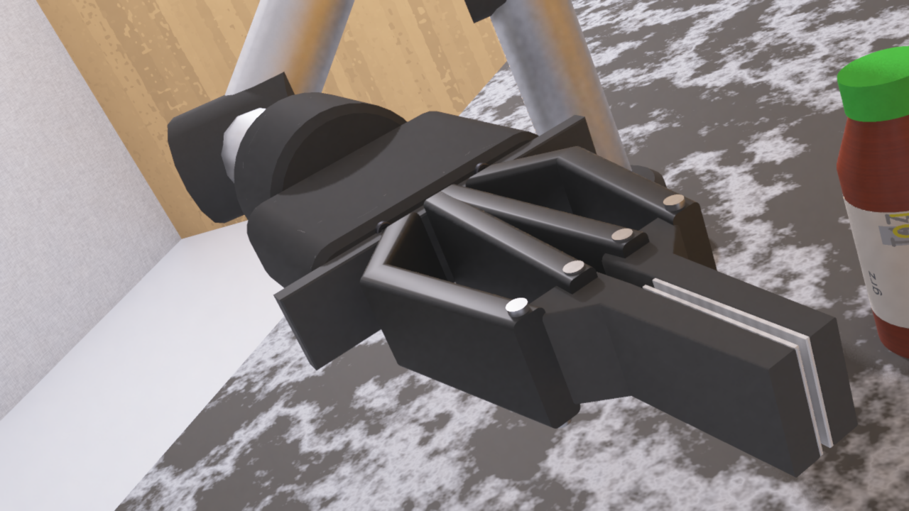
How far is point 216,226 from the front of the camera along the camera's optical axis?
11.557 feet

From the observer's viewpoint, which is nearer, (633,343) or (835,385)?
(835,385)

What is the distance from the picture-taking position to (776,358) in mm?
148

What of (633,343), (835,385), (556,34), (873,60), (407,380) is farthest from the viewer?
(407,380)

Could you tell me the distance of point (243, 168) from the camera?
0.33 m

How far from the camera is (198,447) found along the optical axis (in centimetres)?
50.4

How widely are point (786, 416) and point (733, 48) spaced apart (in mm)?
605

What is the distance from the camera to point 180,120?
399mm

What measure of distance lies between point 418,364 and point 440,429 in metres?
0.21

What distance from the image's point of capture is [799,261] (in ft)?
1.40

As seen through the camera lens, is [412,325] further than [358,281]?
No

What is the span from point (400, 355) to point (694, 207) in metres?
0.08

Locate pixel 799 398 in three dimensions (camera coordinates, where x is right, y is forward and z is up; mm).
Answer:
(57, 152, -24)

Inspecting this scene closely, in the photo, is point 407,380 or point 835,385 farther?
point 407,380

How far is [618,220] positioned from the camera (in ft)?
0.73

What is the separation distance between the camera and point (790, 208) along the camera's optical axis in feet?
1.54

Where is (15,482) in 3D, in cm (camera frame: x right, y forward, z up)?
(-112.0, 233.5, -58.0)

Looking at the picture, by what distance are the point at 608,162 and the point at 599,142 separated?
9.30 inches

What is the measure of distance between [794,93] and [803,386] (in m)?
0.48

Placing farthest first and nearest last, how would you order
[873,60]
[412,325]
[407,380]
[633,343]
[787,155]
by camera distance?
1. [787,155]
2. [407,380]
3. [873,60]
4. [412,325]
5. [633,343]

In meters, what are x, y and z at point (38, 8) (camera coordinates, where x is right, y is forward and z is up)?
(-1.454, 3.202, 0.865)

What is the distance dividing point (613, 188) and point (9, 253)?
3032 millimetres

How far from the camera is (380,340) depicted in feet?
1.73
